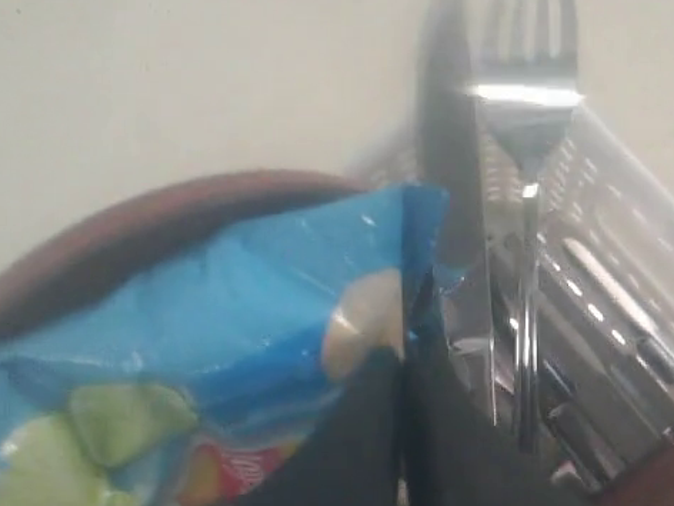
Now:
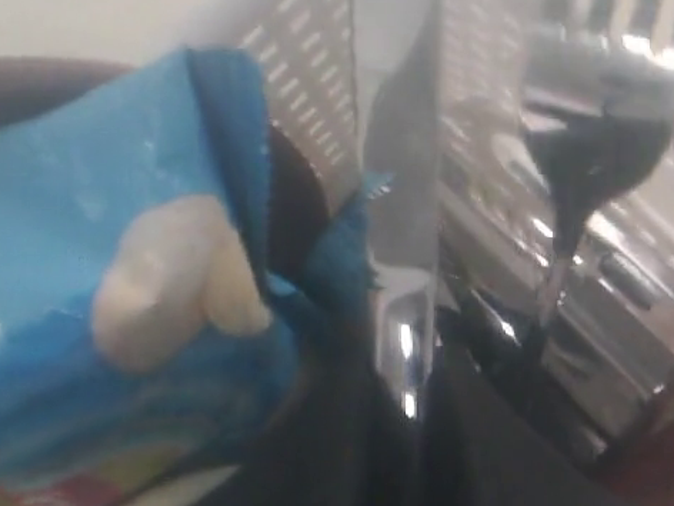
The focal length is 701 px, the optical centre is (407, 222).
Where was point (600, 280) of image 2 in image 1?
[637, 358]
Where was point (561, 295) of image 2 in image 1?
[611, 367]
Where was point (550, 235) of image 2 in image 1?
[601, 319]
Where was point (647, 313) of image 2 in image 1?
[672, 388]
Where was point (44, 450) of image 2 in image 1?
[263, 425]
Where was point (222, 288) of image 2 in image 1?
[391, 329]
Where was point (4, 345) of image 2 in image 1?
[265, 351]
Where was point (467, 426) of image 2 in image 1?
on the gripper
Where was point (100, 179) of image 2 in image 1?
[339, 253]
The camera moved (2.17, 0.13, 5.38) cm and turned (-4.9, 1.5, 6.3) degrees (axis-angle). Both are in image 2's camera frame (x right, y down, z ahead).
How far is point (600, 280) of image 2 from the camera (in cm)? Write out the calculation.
Match in image 1: (637, 358)
Lens distortion: small
Without the rotation = (637, 358) rotated by (4.9, -1.5, -6.3) degrees = (624, 271)
Parallax in x = 624 - 600 = 24 px
Pixels from centre = 624 - 407 = 217 px
Depth = (focal length * move right - pixels from centre * move ahead) / parallax = (701 * 2.17 - 217 * 5.38) / 24 = (1521.17 - 1167.46) / 24 = 353.71 / 24 = 14.7 cm
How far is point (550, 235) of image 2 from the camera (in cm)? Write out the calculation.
Match in image 1: (601, 319)
Lens distortion: small
Without the rotation = (601, 319) rotated by (4.9, -1.5, -6.3) degrees = (586, 238)
Parallax in x = 586 - 550 = 36 px
Pixels from centre = 586 - 407 = 179 px
Depth = (focal length * move right - pixels from centre * move ahead) / parallax = (701 * 2.17 - 179 * 5.38) / 36 = (1521.17 - 963.02) / 36 = 558.15 / 36 = 15.5 cm
